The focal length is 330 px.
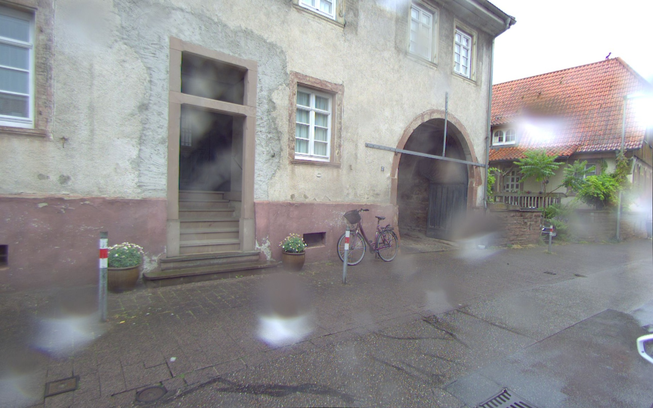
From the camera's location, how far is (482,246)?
10.8 m

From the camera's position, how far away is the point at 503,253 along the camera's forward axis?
9.62 m

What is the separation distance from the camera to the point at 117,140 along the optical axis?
487 cm

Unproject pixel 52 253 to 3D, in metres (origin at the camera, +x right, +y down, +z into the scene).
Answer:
(-3.66, 0.60, 4.43)

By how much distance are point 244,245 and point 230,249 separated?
0.25 meters

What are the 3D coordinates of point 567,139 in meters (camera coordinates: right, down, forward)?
(12.82, -3.45, 17.99)

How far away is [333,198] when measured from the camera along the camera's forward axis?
24.1 feet

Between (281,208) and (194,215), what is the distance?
1.72 meters

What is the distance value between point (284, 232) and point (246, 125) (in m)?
2.07

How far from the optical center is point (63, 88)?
4.49m

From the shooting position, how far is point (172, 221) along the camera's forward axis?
17.6ft

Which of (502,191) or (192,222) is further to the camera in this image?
(502,191)

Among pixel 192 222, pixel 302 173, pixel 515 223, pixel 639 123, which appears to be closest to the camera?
pixel 192 222

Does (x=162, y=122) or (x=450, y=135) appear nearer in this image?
(x=162, y=122)

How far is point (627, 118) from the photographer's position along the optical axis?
1686 centimetres

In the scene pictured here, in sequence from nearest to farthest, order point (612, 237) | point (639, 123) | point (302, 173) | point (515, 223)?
1. point (302, 173)
2. point (515, 223)
3. point (612, 237)
4. point (639, 123)

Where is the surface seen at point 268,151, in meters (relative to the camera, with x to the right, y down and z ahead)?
(-1.16, -1.01, 6.36)

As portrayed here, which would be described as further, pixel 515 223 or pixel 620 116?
pixel 620 116

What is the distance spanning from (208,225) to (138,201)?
5.20ft

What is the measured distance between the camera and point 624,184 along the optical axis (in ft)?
51.4

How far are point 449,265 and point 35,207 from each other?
7.30 meters

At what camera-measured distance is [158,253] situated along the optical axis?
206 inches

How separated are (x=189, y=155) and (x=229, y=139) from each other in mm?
974
